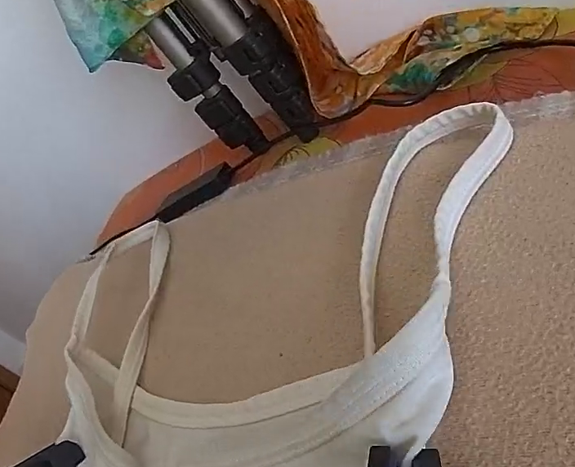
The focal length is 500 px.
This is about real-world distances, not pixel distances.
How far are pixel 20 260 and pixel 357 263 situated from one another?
2.734 feet

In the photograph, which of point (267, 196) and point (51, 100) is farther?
point (51, 100)

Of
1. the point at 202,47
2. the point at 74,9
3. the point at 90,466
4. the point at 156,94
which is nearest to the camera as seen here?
the point at 90,466

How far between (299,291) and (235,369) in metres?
0.04

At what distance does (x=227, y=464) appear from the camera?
6.47 inches

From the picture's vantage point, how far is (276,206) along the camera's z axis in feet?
0.83

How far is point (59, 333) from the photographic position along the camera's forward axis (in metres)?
0.38

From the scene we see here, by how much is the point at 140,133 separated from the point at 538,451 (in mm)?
422

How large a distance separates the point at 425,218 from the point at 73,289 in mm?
341

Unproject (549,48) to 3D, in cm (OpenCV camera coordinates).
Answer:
(11.6, -9.4, 20.5)

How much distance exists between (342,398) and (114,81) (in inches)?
13.92

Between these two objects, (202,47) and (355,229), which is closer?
(355,229)

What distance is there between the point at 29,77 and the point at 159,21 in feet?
0.76

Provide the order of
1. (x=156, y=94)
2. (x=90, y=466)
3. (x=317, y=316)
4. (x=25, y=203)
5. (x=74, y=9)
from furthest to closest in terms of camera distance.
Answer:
(x=25, y=203) → (x=156, y=94) → (x=74, y=9) → (x=90, y=466) → (x=317, y=316)

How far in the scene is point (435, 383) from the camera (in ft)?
0.42

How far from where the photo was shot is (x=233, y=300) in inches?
8.90

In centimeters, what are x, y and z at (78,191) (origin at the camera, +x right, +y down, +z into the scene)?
(-25.0, -5.9, 56.7)

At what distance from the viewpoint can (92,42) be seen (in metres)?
0.26

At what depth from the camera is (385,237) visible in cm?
18.4

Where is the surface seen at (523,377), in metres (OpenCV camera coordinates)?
(0.060, 0.036, 0.115)

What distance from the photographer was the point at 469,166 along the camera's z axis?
0.17 meters

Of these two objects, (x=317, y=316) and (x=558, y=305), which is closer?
(x=558, y=305)

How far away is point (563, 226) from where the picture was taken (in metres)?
0.14
